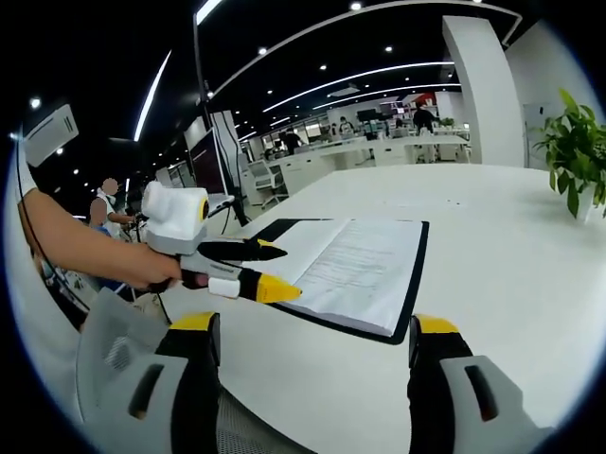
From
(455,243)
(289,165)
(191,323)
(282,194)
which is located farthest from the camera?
(282,194)

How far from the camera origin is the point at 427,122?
10.684 ft

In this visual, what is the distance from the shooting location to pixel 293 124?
17.525 ft

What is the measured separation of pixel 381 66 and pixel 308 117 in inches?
106.27

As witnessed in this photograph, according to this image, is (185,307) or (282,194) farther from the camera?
(282,194)

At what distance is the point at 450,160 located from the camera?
142.49 inches

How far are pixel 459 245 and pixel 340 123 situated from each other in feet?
19.84

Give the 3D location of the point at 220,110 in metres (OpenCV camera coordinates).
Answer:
(-2.272, -3.049, 3.970)

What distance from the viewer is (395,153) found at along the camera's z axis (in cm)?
209.8

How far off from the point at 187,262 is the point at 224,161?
527 mm

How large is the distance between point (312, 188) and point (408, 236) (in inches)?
26.50

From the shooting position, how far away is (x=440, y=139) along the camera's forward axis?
6.812ft

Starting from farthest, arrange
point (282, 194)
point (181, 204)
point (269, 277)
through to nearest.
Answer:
1. point (282, 194)
2. point (269, 277)
3. point (181, 204)

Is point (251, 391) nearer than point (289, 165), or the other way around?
point (251, 391)

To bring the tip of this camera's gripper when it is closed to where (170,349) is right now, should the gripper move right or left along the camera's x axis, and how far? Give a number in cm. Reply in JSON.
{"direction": "left", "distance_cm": 6.6}

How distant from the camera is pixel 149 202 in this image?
0.491 ft

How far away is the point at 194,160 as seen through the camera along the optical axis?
2.341 feet

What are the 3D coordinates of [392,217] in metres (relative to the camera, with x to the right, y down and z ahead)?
(0.210, -0.037, 0.482)

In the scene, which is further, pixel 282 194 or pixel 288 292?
pixel 282 194

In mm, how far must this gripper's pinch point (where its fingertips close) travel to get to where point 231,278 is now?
107

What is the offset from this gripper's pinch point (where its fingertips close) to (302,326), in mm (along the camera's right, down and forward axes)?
(-16, 75, 138)

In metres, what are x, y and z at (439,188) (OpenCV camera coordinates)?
(0.442, -0.147, 0.572)

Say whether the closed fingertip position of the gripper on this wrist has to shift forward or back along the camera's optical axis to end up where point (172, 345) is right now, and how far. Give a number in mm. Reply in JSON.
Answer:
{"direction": "back", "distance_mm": 62}

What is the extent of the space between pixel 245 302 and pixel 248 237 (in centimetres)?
31.3

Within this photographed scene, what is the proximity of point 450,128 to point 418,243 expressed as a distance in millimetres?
5337

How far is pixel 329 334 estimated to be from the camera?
0.24 metres

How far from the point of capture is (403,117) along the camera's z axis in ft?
13.19
